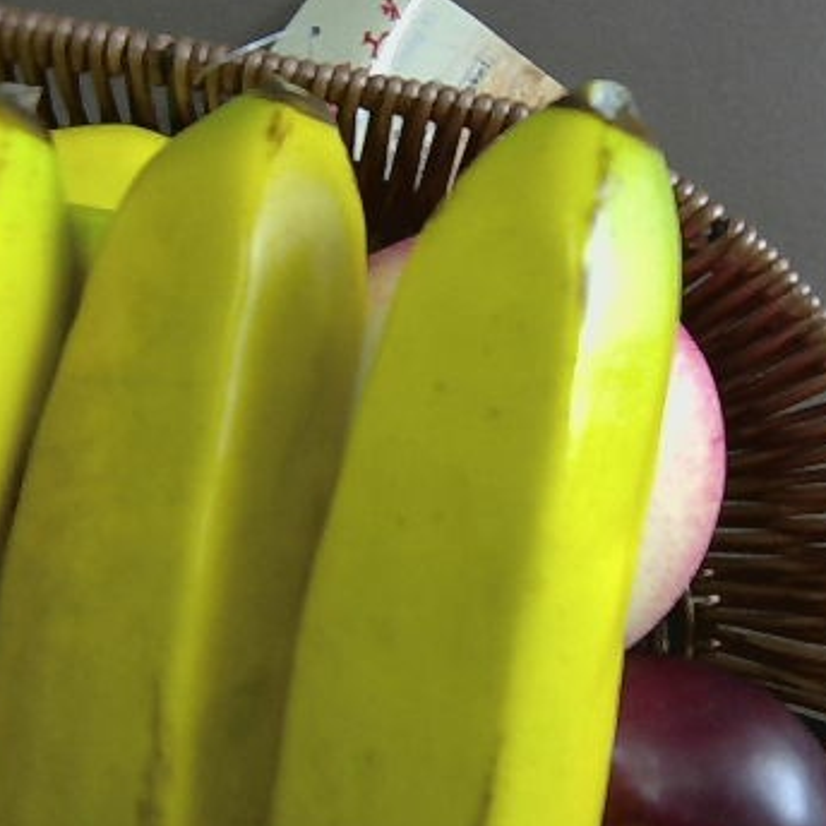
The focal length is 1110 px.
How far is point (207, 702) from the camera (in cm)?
13.7
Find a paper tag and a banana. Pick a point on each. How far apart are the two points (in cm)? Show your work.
Paper tag: pixel (373, 18), depth ≈ 23.9 cm
Banana: pixel (198, 409), depth ≈ 14.1 cm
Difference in the image plane ≈ 8.3 cm
Depth difference = 23.9 − 14.1 = 9.8 cm
Straight-line distance = √(difference in the image plane² + depth difference²) = √(8.3² + 9.8²) = 12.8 cm
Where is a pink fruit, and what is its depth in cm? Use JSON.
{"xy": [687, 474], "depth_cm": 17.7}
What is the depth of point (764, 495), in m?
0.228
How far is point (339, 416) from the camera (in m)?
0.152
